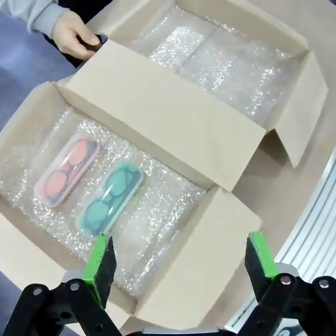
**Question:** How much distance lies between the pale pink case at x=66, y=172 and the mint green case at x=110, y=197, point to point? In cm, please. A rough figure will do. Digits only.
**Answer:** 11

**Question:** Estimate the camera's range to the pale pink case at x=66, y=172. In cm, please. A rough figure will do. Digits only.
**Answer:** 49

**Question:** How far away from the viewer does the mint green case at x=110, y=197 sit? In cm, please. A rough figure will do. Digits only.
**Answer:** 47

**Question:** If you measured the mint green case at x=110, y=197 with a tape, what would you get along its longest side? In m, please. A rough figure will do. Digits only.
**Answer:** 0.17

